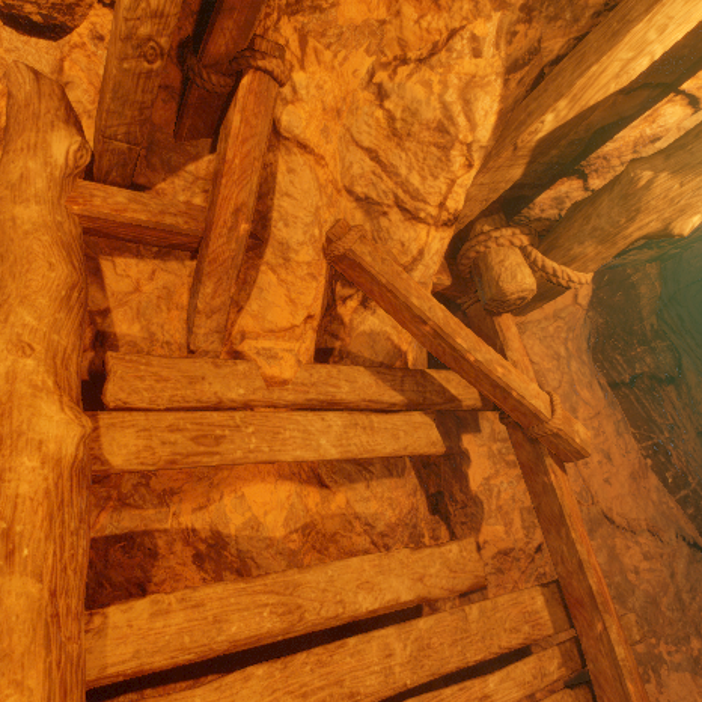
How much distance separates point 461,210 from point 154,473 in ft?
7.50

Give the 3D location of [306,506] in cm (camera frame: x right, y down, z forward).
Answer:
(-24, 82, 249)

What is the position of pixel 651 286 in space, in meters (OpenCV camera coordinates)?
(2.89, -0.62, 5.07)

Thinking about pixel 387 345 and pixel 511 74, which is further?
pixel 387 345

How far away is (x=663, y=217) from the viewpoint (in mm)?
2693

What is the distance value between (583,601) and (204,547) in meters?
1.99

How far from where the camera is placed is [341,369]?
2.66 metres

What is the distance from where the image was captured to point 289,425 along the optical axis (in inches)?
91.1

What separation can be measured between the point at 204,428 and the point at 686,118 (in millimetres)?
3524

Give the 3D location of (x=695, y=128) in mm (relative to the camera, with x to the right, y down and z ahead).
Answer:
(1611, -1050, 2505)

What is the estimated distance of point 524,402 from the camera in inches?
108

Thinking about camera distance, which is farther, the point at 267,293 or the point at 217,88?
the point at 267,293

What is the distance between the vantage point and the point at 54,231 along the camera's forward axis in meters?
1.76

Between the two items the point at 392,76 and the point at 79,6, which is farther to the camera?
the point at 392,76

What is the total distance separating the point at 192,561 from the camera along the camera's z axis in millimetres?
2173

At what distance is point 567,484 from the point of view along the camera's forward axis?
289 centimetres

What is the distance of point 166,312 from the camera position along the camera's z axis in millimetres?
2307

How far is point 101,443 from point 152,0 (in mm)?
1552

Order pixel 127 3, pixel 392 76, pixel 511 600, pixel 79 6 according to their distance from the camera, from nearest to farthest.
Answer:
pixel 127 3
pixel 79 6
pixel 392 76
pixel 511 600

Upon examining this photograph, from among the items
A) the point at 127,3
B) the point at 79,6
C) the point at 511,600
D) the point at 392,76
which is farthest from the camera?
the point at 511,600

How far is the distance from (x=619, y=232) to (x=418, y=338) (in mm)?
1222

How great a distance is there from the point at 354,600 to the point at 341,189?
6.79 feet

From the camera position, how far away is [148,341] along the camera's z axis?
2.25 meters
